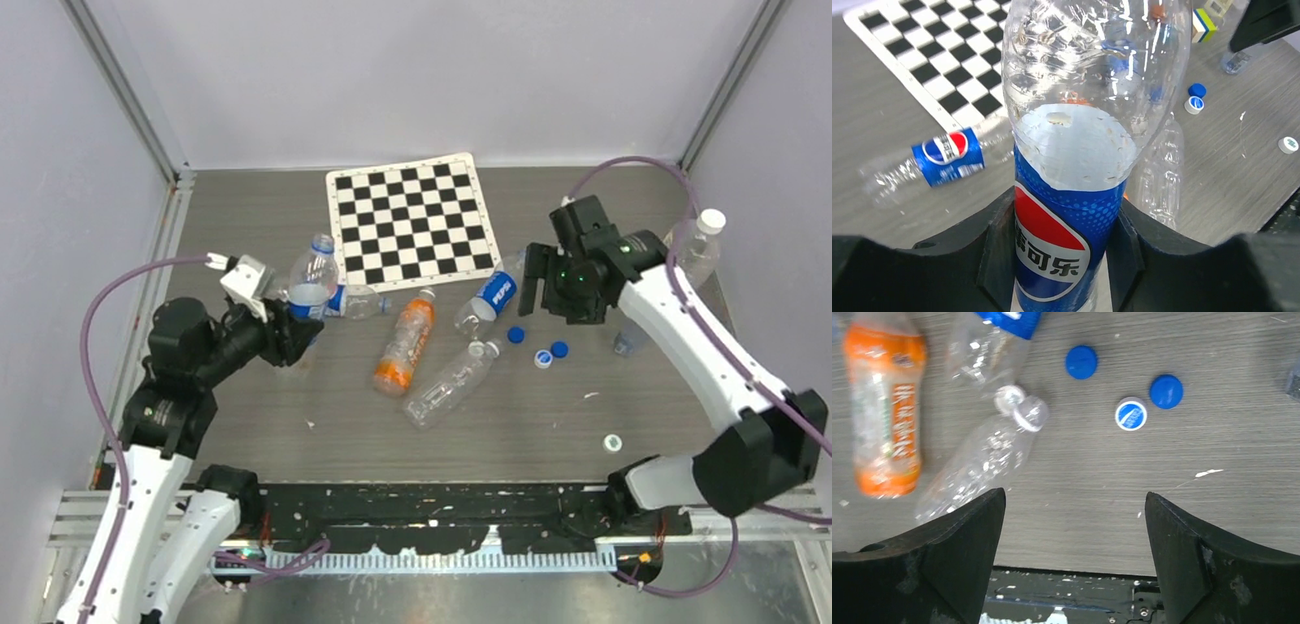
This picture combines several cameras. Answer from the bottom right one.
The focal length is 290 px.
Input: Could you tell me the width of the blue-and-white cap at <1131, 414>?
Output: 0.030 metres
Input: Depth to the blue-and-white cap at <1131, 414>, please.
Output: 0.273 metres
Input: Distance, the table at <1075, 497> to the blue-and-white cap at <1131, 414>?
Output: 0.123 metres
